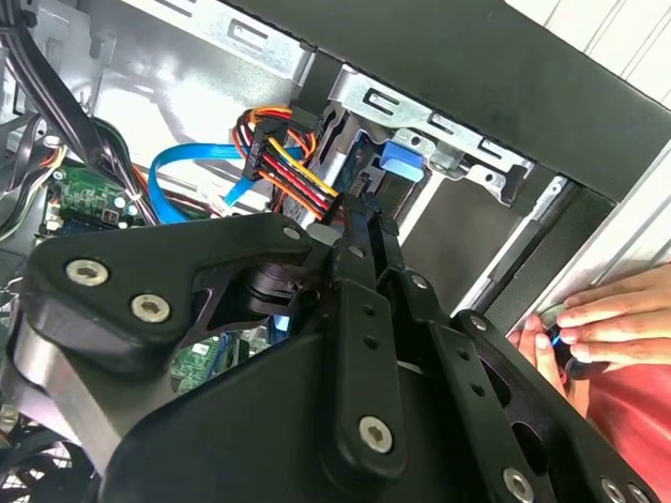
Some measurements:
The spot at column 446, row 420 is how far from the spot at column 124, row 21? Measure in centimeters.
~29.9 cm.
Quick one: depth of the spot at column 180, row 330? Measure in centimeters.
~6.8 cm.
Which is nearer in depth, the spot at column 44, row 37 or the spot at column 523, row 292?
The spot at column 523, row 292.
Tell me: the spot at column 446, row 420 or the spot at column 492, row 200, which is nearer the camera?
The spot at column 446, row 420.
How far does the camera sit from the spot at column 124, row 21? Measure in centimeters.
~26.4 cm.
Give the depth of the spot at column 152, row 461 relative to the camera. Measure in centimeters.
~5.3 cm.
